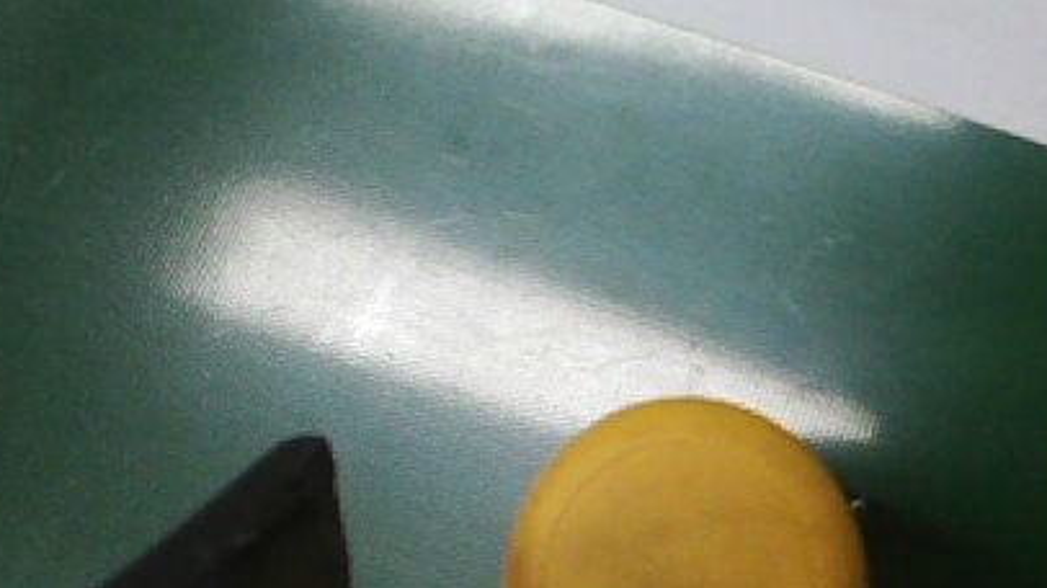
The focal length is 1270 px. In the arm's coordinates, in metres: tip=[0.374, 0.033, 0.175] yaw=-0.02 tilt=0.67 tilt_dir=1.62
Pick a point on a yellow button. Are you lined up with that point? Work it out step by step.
Yellow button: at (684, 576)
Going straight down, the gripper lands at: (735, 527)
Error right in the image: about -0.005 m
Error up in the image: about -0.004 m
Image right, in the arm's axes = (cos(yaw), sin(yaw)) = (cos(-0.02), sin(-0.02)) = (1.000, -0.020)
Image up, in the arm's axes = (-sin(yaw), cos(yaw)) = (0.020, 1.000)
Move = error right * image right + error up * image up = -0.005 * (1.000, -0.020) + (-0.004) * (0.020, 1.000) = (-0.005, -0.004) m
New position = tip + move = (0.374, 0.033) + (-0.005, -0.004) = (0.369, 0.029) m
Distance to move = sqrt((-0.005)^2 + (-0.004)^2) = 0.006 m
Lined up (within 0.02 m)? 0.006 < 0.02, so yes
